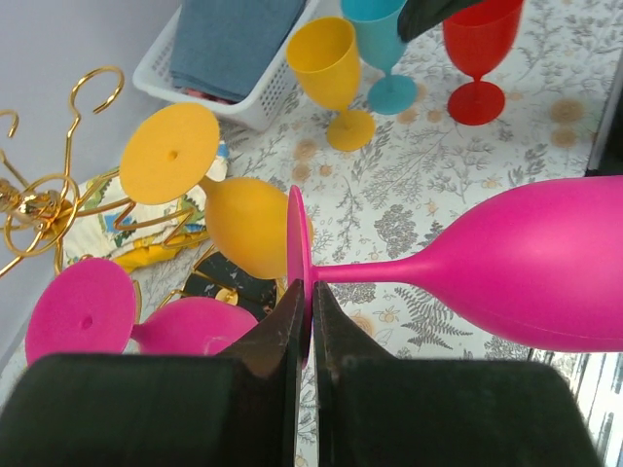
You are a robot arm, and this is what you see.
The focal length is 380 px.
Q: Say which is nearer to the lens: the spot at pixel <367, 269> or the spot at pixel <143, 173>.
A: Of the two, the spot at pixel <367, 269> and the spot at pixel <143, 173>, the one nearest the camera is the spot at pixel <367, 269>.
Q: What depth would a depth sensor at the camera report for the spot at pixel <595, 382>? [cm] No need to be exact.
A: From the look of it, the spot at pixel <595, 382> is 37 centimetres from the camera.
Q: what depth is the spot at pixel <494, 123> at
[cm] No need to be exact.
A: From where the picture was taken, the spot at pixel <494, 123> is about 50 centimetres away.
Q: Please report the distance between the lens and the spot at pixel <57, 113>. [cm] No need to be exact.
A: The camera depth at the spot at pixel <57, 113> is 60 centimetres.
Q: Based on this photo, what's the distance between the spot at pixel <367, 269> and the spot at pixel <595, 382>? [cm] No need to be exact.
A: The Euclidean distance from the spot at pixel <367, 269> to the spot at pixel <595, 382> measures 36 centimetres.
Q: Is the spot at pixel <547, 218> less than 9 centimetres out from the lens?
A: Nope.
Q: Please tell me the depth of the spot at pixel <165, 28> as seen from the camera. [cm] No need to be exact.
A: The image puts the spot at pixel <165, 28> at a depth of 64 centimetres.
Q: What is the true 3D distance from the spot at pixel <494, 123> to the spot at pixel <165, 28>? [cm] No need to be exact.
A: A string stretched from the spot at pixel <494, 123> to the spot at pixel <165, 28> would measure 56 centimetres.
